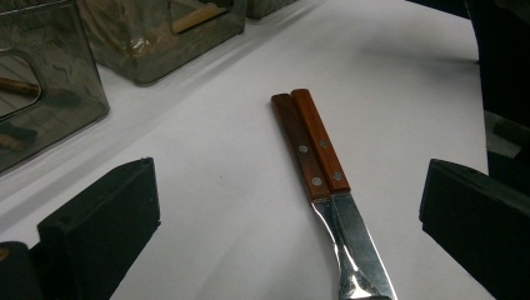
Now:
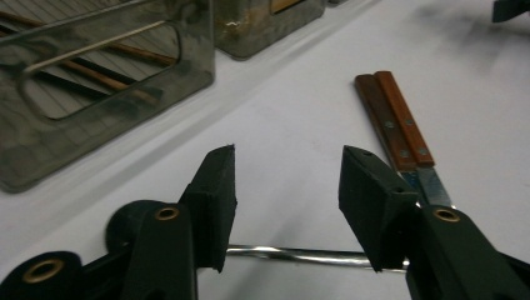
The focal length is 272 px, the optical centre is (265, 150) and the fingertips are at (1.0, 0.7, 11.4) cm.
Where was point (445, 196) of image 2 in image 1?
[362, 225]
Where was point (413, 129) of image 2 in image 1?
[328, 151]
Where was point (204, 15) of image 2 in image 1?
[67, 40]
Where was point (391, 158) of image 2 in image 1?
[305, 187]
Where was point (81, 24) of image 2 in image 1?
out of view
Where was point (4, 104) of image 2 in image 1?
out of view
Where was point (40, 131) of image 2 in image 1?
out of view
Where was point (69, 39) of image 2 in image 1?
out of view
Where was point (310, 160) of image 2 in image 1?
[215, 199]
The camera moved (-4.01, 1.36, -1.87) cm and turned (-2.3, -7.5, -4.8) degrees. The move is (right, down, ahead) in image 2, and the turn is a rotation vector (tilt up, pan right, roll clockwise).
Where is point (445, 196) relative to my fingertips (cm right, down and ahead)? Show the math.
In image 1: (362, 225)
Lens distortion: small
Without the rotation = (362, 225) rotated by (2.3, 7.5, 4.8) degrees = (396, 227)
Shift in x = 396 - 445 = -49 px
Pixels from centre = 396 - 265 = 131 px
Depth = (focal length * move right - pixels from centre * move ahead) / shift = (272 * (-4.01) - 131 * (-1.87)) / (-49) = (-1090.72 - (-244.97)) / (-49) = -845.75 / (-49) = 17.3 cm
Right of the camera = (x - centre x) * depth / focal length = (445 - 265) * 17.3 / 272 = 11.4 cm
Down from the camera = (y - centre y) * depth / focal length = (196 - 150) * 17.3 / 272 = 2.9 cm
From the fingertips = (right, down, depth) - fingertips = (11.4, 2.9, 17.3) - (1.0, 0.7, 11.4) = (10.4, 2.2, 5.9) cm
Between the fingers? no
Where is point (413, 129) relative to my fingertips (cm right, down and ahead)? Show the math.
In image 1: (328, 151)
Lens distortion: small
Without the rotation = (328, 151) rotated by (2.3, 7.5, 4.8) degrees = (367, 147)
Shift in x = 367 - 413 = -46 px
Pixels from centre = 367 - 265 = 102 px
Depth = (focal length * move right - pixels from centre * move ahead) / shift = (272 * (-4.01) - 102 * (-1.87)) / (-46) = (-1090.72 - (-190.74)) / (-46) = -899.98 / (-46) = 19.6 cm
Right of the camera = (x - centre x) * depth / focal length = (413 - 265) * 19.6 / 272 = 10.7 cm
Down from the camera = (y - centre y) * depth / focal length = (129 - 150) * 19.6 / 272 = -1.5 cm
From the fingertips = (right, down, depth) - fingertips = (10.7, -1.5, 19.6) - (1.0, 0.7, 11.4) = (9.7, -2.2, 8.2) cm
Between the fingers? no
